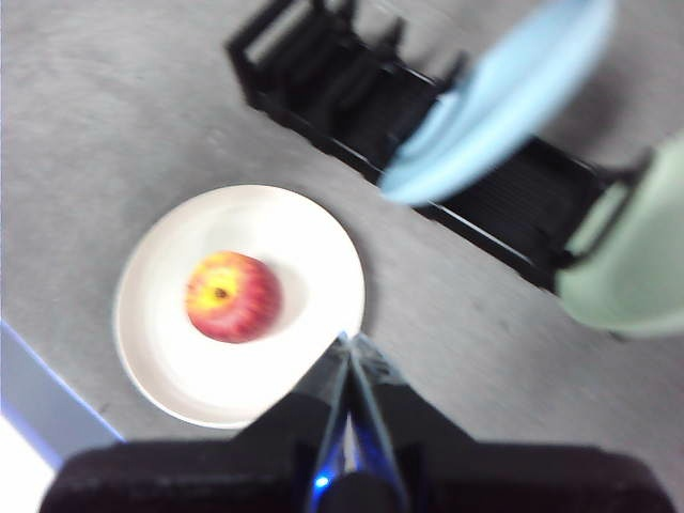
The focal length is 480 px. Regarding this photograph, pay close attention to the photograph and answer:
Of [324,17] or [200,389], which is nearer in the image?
[200,389]

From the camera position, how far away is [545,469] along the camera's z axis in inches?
2.15

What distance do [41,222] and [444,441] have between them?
0.476 meters

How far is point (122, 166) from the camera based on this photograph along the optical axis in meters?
0.461

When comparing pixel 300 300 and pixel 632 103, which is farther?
pixel 632 103

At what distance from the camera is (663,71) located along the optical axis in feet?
1.510

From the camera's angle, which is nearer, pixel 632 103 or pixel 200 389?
pixel 200 389

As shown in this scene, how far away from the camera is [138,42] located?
51.0 centimetres

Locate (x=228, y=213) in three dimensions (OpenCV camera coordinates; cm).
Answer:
(-10.8, -3.7, 42.3)

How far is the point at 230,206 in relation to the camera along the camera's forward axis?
0.421m

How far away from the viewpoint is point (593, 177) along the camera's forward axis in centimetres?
40.2

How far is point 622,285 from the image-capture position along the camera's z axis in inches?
13.36

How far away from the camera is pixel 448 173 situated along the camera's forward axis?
283 mm

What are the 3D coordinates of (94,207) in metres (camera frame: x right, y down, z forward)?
(-0.236, -0.044, 0.447)

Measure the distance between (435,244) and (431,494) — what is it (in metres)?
0.370

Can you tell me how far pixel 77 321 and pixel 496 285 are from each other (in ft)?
1.164

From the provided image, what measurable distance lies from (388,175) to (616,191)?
0.187 m

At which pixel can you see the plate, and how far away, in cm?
(311, 258), 41.0 cm
